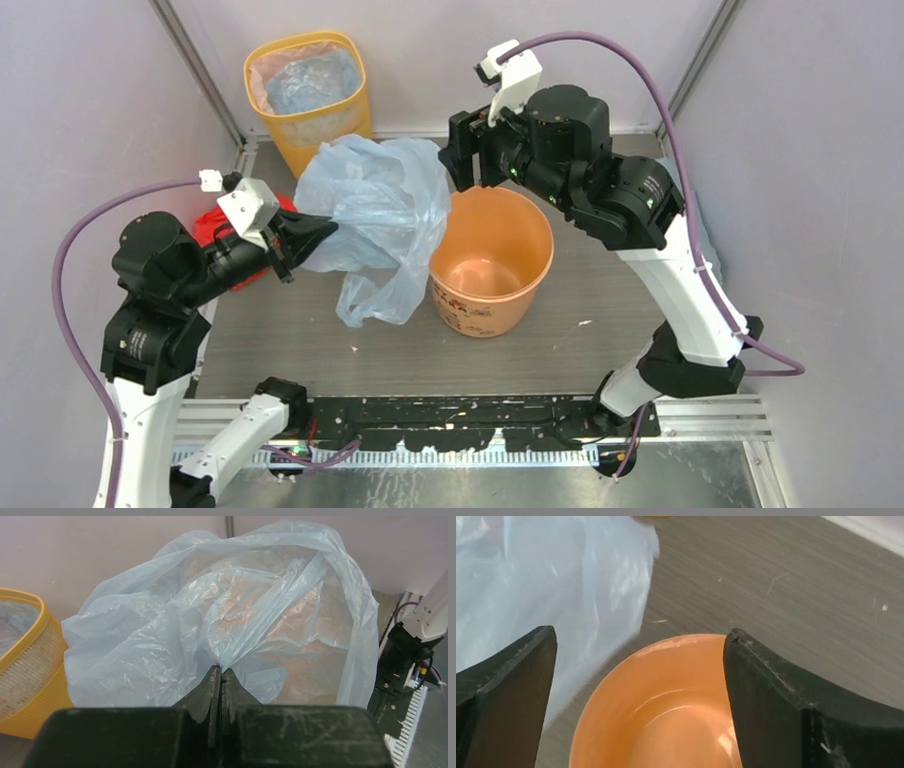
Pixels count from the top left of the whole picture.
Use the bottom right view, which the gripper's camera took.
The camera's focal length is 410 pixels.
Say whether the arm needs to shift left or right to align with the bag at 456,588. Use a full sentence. Relative to the gripper, the bag at 456,588 is on the left.
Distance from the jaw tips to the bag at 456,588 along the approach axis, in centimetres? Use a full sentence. In the gripper's forward direction, the gap from the tips to the bag at 456,588 measures 4.8 centimetres.
